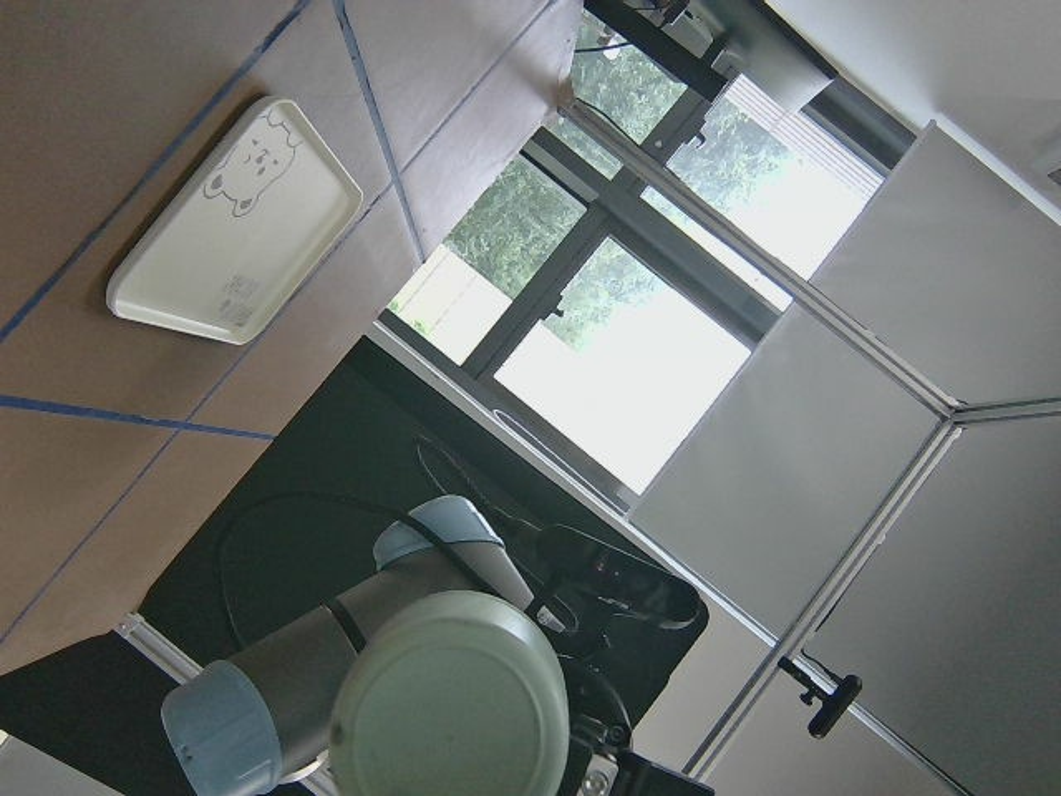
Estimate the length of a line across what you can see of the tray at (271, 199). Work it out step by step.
Actual size ~ 22.3 cm
Opposite edges: (165, 328), (320, 139)
Size in the image = sqrt((320 - 165)**2 + (328 - 139)**2) = 244 px
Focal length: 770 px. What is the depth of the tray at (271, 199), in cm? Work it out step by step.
Distance = focal length * actual size / size in the image = 770 * 22.3 / 244 = 70.4 cm
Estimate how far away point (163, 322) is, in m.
0.687
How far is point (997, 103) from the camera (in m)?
2.388
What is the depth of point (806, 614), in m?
1.403
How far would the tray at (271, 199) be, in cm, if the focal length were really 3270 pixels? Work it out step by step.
Distance = focal length * actual size / size in the image = 3270 * 22.3 / 244 = 298.9 cm
